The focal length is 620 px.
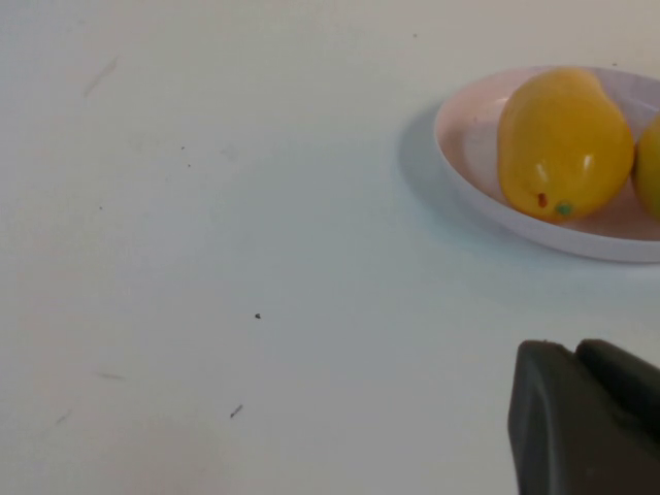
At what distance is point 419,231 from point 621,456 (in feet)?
0.852

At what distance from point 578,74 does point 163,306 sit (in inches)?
9.70

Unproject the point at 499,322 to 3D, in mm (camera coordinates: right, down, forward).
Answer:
(78, 30, 281)

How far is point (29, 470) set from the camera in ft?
0.757

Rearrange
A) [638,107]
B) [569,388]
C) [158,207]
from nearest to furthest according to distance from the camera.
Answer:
[569,388]
[158,207]
[638,107]

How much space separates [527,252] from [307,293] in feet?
0.375

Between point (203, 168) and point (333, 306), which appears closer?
point (333, 306)

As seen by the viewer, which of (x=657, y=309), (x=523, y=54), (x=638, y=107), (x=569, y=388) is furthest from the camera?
(x=523, y=54)

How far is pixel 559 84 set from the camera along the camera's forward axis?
0.323 metres

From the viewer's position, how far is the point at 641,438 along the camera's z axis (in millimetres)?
78

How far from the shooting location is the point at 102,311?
0.290 meters

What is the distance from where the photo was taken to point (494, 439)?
0.238 meters

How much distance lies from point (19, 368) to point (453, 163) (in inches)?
9.81

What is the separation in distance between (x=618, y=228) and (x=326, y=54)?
10.61 inches

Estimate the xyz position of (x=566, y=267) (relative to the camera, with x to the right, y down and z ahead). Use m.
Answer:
(0.118, 0.006, 0.308)

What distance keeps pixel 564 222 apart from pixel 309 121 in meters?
0.180

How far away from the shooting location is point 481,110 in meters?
0.412

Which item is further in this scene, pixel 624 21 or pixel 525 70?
pixel 624 21

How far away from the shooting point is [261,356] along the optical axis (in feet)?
0.882

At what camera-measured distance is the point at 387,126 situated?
410 mm

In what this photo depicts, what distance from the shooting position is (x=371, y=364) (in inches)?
10.42

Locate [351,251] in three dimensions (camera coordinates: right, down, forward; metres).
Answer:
(0.013, -0.002, 0.319)

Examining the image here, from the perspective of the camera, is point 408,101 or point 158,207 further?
point 408,101
